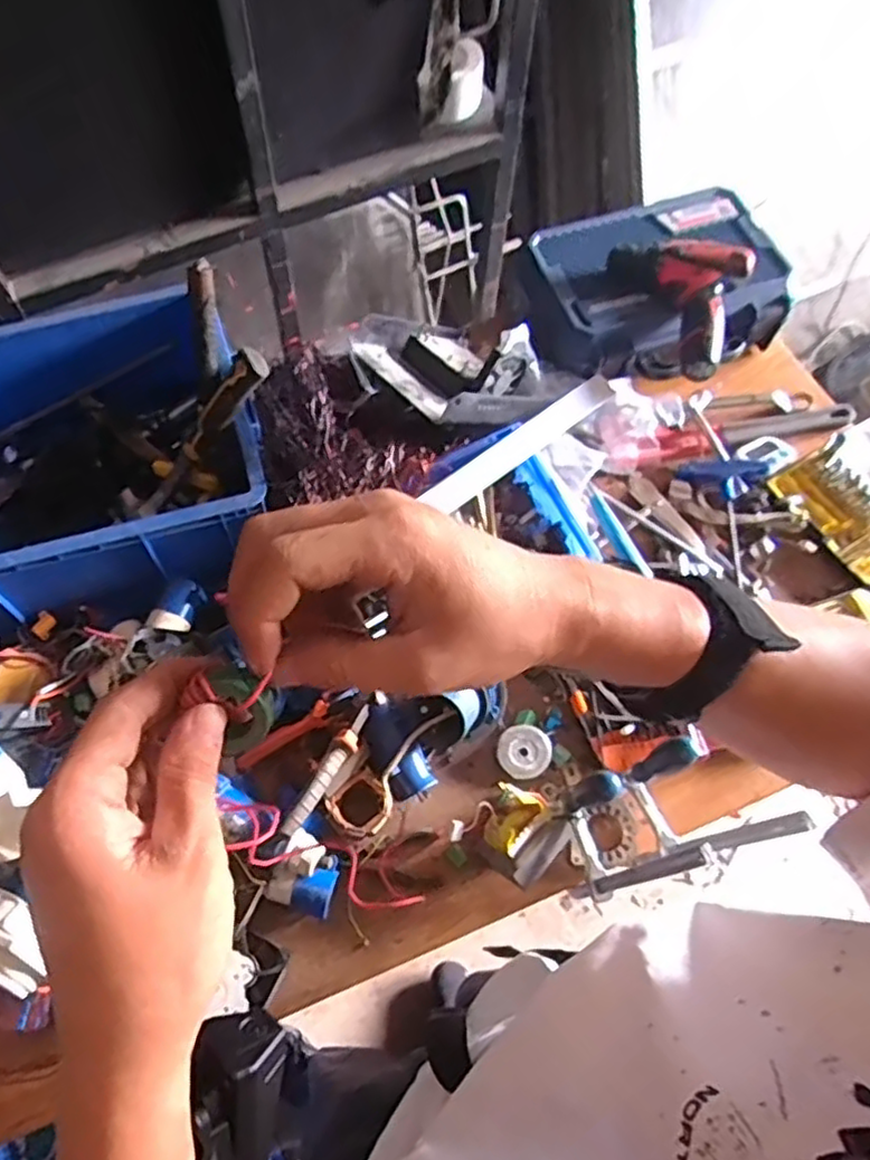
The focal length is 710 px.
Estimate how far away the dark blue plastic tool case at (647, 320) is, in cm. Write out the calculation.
Edges: (526, 322), (784, 259)
Physical span: about 39.1 cm
Apparent span = sqrt((784 - 526)^2 + (322 - 259)^2) = 266 px
Depth = focal length * physical span / apparent span = 710 * 39.1 / 266 = 104.4 cm
